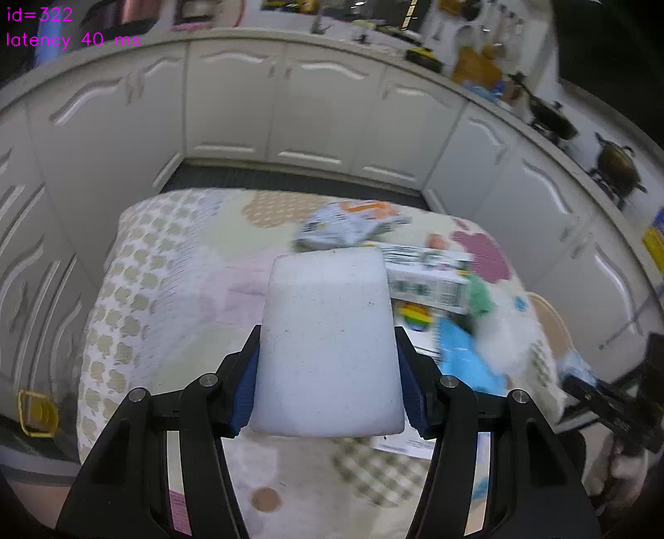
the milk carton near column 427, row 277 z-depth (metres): 0.194
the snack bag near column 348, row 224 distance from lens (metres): 0.265
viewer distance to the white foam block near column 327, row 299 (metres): 0.110
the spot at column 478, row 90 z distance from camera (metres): 0.870
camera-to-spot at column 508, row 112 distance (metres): 0.719
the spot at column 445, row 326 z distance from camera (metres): 0.219
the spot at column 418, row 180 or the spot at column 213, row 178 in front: spot at column 213, row 178
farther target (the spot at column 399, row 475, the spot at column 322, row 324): spot at column 399, row 475
